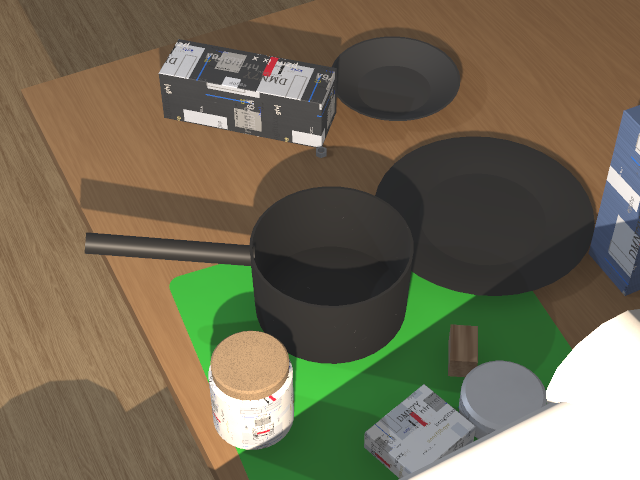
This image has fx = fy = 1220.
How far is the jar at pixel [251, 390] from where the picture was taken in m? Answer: 1.1
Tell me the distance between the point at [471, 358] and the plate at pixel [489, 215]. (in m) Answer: 0.2
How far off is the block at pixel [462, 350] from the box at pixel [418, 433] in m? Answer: 0.1
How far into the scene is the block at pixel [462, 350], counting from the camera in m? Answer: 1.2
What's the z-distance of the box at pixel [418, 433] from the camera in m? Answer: 1.2
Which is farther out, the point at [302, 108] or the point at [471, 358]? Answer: point at [302, 108]
